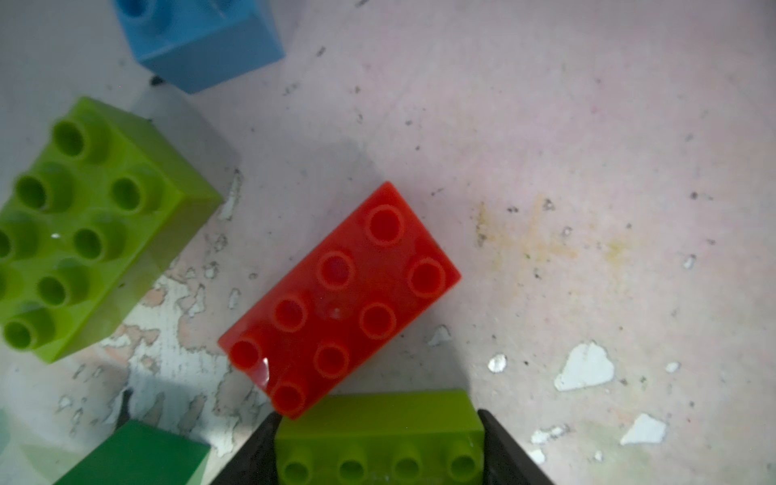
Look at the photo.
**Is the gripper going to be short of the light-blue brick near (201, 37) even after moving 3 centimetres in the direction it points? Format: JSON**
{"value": false}

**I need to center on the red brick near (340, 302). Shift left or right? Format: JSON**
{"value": "left"}

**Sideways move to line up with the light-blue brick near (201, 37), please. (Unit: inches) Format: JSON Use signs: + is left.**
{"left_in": 1.6}

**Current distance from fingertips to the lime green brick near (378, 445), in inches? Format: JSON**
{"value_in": 0.7}

